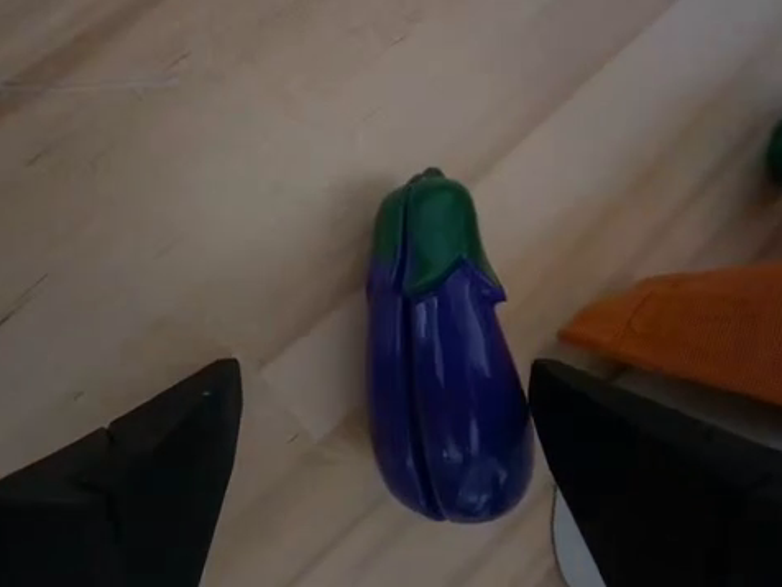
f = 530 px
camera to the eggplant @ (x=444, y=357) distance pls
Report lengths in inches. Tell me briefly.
Somewhere near 3.7 inches.
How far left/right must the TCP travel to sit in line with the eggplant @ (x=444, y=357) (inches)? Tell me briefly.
0.3 inches to the right, approximately.
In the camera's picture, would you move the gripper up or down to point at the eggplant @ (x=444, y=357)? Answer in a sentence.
Go up.
